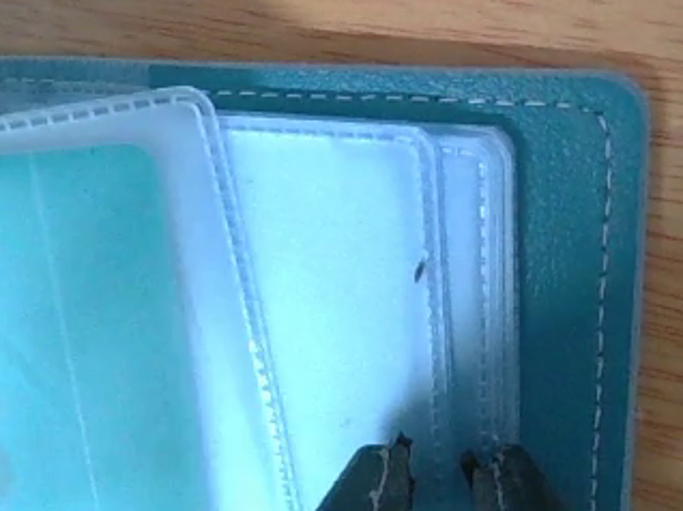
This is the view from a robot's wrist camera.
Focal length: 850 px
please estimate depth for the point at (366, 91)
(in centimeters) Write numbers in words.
nine centimetres

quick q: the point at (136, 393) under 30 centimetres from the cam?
yes

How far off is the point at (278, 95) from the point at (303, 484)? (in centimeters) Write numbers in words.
five centimetres

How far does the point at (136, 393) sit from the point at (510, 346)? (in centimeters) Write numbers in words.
five centimetres

